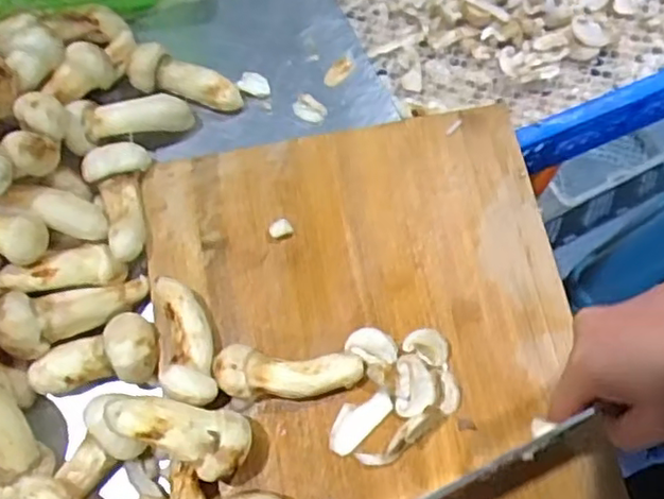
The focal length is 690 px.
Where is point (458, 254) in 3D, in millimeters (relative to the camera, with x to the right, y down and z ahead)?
(88, 3, 476)

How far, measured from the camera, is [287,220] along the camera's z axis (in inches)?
19.10

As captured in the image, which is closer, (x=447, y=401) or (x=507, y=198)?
(x=447, y=401)

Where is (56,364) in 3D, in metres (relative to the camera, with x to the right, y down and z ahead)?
(-0.180, 0.075, 0.451)

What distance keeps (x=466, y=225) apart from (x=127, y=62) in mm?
289

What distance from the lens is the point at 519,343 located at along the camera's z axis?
0.458 m

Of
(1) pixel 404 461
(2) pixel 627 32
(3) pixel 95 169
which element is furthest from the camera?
(2) pixel 627 32

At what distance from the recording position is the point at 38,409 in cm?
46.6

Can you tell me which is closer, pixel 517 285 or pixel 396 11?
pixel 517 285

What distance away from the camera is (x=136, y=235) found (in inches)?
18.62

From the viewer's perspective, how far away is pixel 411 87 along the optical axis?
0.692m

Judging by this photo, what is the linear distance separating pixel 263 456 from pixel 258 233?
15.1 cm

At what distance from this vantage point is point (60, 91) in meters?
0.494

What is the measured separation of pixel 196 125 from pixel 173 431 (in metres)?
0.240

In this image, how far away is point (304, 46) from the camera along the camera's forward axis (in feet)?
1.830

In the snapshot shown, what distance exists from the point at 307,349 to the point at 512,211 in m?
0.175

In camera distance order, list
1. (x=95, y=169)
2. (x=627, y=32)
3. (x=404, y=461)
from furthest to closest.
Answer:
1. (x=627, y=32)
2. (x=95, y=169)
3. (x=404, y=461)

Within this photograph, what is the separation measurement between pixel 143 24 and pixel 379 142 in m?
0.231

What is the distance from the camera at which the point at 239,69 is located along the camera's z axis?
1.785 feet

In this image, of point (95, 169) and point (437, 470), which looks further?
point (95, 169)

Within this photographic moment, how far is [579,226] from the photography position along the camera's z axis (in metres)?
1.362

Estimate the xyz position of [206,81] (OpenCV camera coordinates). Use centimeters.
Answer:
(-9.5, -12.8, 52.3)

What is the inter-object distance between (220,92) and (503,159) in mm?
218
